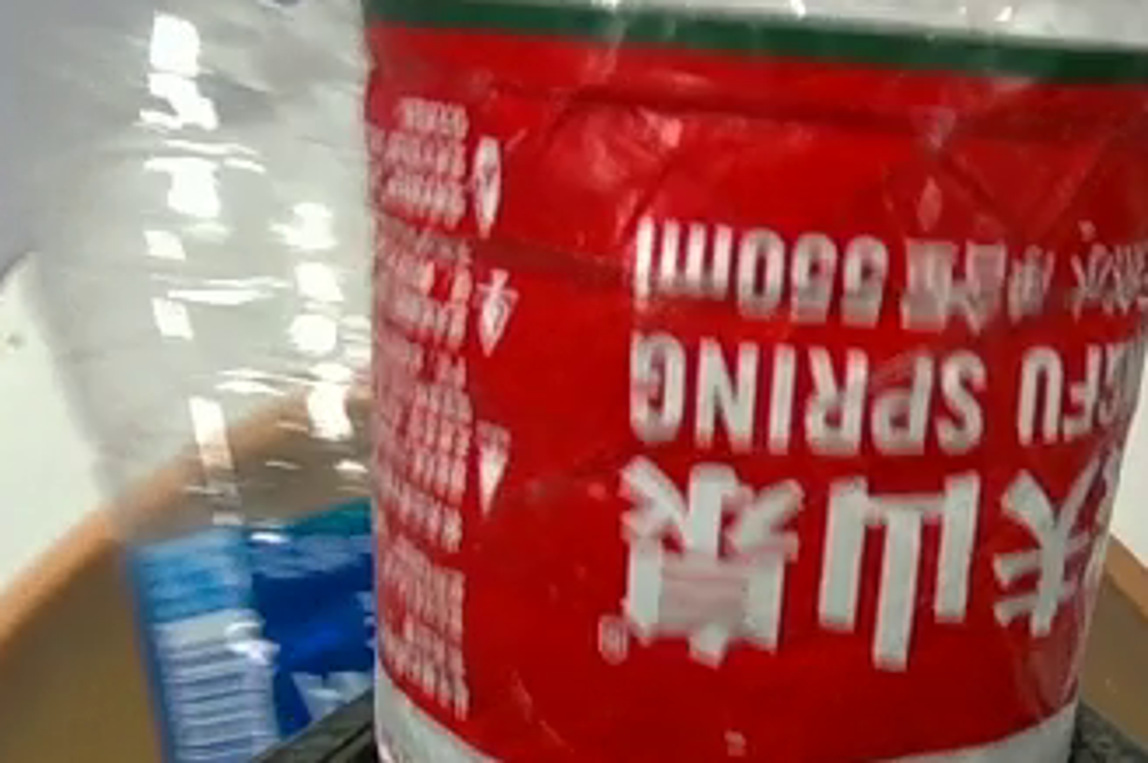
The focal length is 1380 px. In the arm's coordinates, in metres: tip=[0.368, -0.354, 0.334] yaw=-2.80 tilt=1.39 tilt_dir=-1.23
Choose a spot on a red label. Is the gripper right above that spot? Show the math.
Red label: at (764, 309)
Spot straight below the gripper: (722, 720)
Gap right in the image ≈ 0.007 m
Gap up in the image ≈ -0.004 m
Image right, in the arm's axes = (cos(yaw), sin(yaw)) = (cos(-2.80), sin(-2.80)) = (-0.942, -0.335)
Image up, in the arm's axes = (-sin(yaw), cos(yaw)) = (0.335, -0.942)
Move = gap right × image right + gap up × image up = 0.007 × (-0.942, -0.335) + (-0.004) × (0.335, -0.942) = (-0.008, 0.001) m
New position = tip + move = (0.368, -0.354) + (-0.008, 0.001) = (0.360, -0.353) m
Distance to move = √((-0.008)² + 0.001²) = 0.008 m
Lined up (within 0.02 m)? 0.008 < 0.02, so yes
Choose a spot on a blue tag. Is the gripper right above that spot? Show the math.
Blue tag: at (257, 614)
Spot straight below the gripper: (722, 720)
Gap right in the image ≈ -0.067 m
Gap up in the image ≈ 0.028 m
Image right, in the arm's axes = (cos(yaw), sin(yaw)) = (cos(-2.80), sin(-2.80)) = (-0.942, -0.335)
Image up, in the arm's axes = (-sin(yaw), cos(yaw)) = (0.335, -0.942)
Move = gap right × image right + gap up × image up = -0.067 × (-0.942, -0.335) + 0.028 × (0.335, -0.942) = (0.072, -0.004) m
New position = tip + move = (0.368, -0.354) + (0.072, -0.004) = (0.440, -0.358) m
Distance to move = √(0.072² + (-0.004)²) = 0.072 m
Lined up (within 0.02 m)? 0.072 ≥ 0.02, so no
